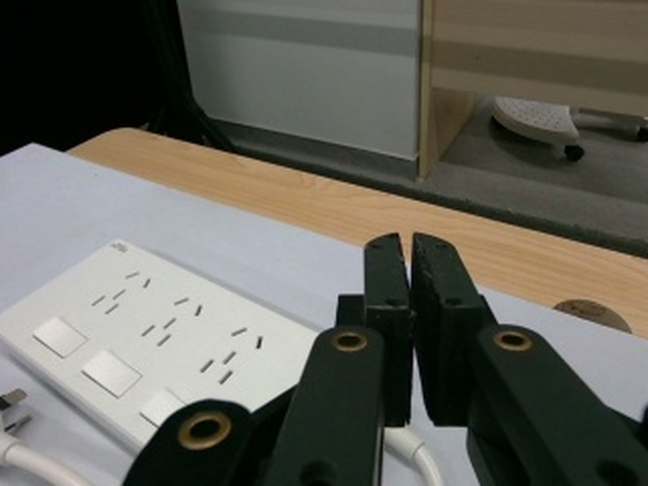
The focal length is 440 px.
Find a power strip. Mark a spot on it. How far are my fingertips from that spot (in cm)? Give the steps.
Where the fingertips would meet: at (402, 276), depth ~ 11.2 cm
Power strip: at (146, 341), depth ~ 22.4 cm
Ahead = object depth - fingertip depth = 22.4 - 11.2 = 11.2 cm
Right of the fingertips ~ -12.1 cm
Down from the fingertips ~ 4.1 cm
Straight-line distance = sqrt(ahead**2 + right**2 + down**2) = sqrt(11.2**2 + (-12.1)**2 + 4.1**2) = 17.0 cm
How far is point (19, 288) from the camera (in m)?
0.295
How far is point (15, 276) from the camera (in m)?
0.304
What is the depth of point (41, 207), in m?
0.368
